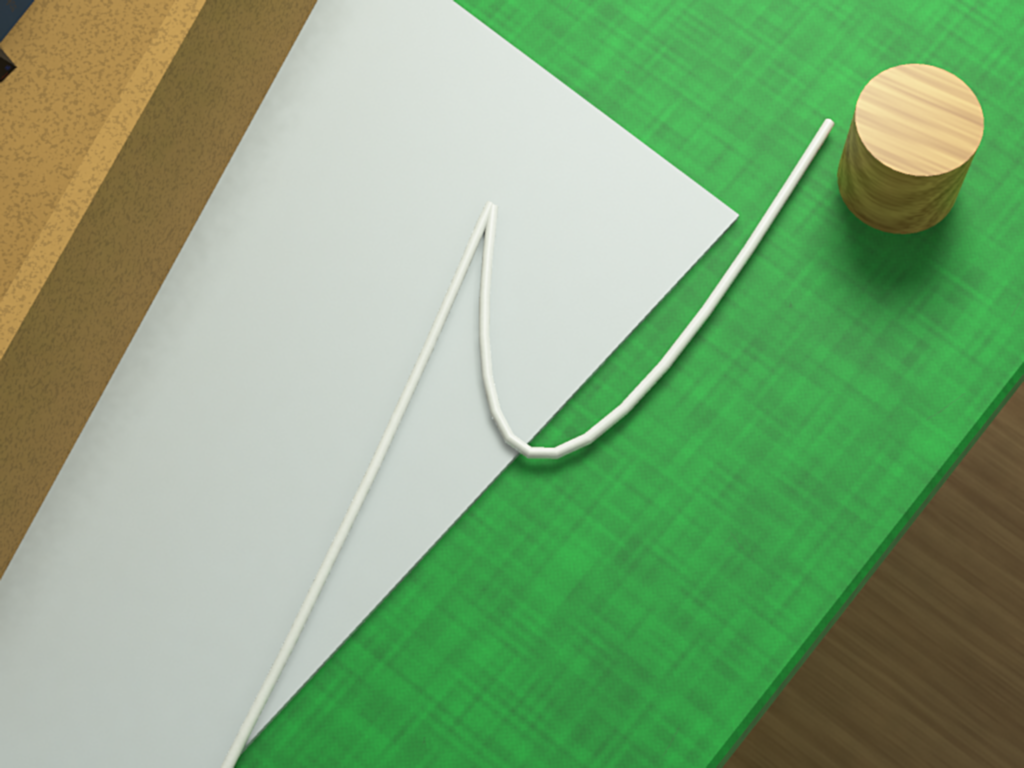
Operator: Estimate how far from the lens point 83,145 is. Tell me briefly.
Robot: Roughly 609 mm from the viewpoint.
Operator: Estimate the camera's range to point 837,291. Answer in a sentence.
Robot: It's about 596 mm away.
Operator: Tell me how far into the scene the cylinder at 909,148 sits, measured from the camera. Tell me briefly.
Robot: Roughly 573 mm from the viewpoint.
Operator: Compute the depth of point 142,198 in camera coordinates. Answer in a sentence.
Robot: Its depth is about 554 mm.
Operator: At what distance from the camera does point 26,537 appear? Answer in a sentence.
Robot: That's 565 mm.
Operator: What's the distance to point 56,531 from the camera position? Tell me briefly.
Robot: 566 mm.
